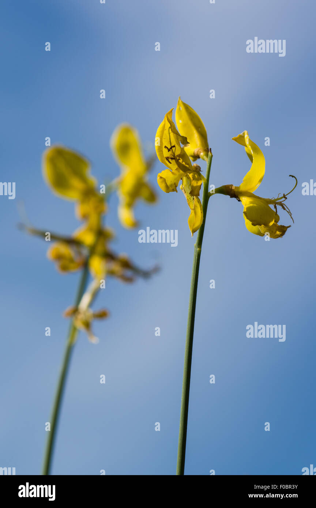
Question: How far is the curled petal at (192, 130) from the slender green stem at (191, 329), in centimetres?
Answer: 6.6 cm

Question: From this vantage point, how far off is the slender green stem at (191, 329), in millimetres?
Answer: 190 mm

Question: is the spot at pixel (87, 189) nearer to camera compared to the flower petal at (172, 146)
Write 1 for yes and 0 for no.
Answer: 1

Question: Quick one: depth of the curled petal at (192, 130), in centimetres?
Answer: 22.0 cm

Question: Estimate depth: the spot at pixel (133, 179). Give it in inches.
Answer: 4.7 in

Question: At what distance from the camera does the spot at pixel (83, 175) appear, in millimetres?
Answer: 123 mm

